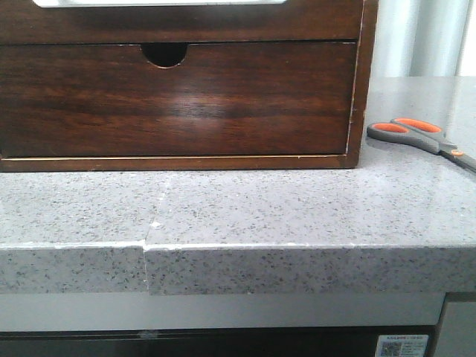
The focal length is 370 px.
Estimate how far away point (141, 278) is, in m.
0.25
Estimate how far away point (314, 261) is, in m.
0.24
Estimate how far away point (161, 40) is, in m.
0.30
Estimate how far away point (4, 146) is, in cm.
33.9
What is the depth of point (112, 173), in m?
0.34
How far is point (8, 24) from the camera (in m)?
0.30
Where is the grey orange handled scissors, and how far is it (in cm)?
(396, 130), 43.4 cm
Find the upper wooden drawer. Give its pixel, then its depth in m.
(21, 21), 0.300 m
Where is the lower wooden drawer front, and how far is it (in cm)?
(58, 100), 32.5 cm
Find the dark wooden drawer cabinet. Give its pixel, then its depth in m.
(286, 86), 0.318 m
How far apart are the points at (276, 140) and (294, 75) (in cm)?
5.9
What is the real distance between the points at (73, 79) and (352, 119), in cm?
24.8
